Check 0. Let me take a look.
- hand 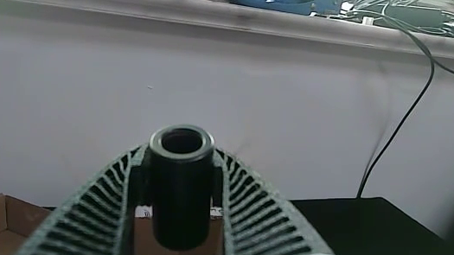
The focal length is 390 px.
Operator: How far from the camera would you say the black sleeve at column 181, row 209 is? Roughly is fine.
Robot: The distance from the camera to the black sleeve at column 181, row 209 is 13 cm.
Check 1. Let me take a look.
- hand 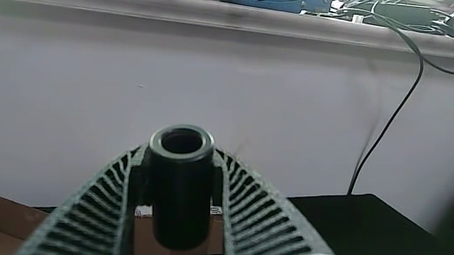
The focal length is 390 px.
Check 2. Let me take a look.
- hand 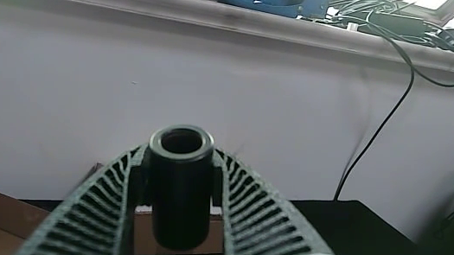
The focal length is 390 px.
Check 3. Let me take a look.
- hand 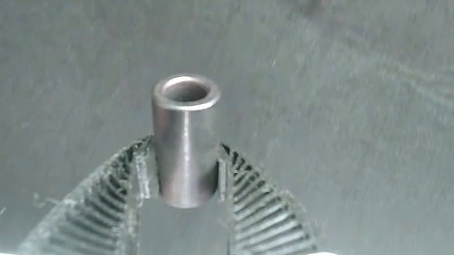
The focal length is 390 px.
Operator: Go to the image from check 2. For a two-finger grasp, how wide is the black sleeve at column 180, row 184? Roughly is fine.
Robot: The true width of the black sleeve at column 180, row 184 is 2 cm.
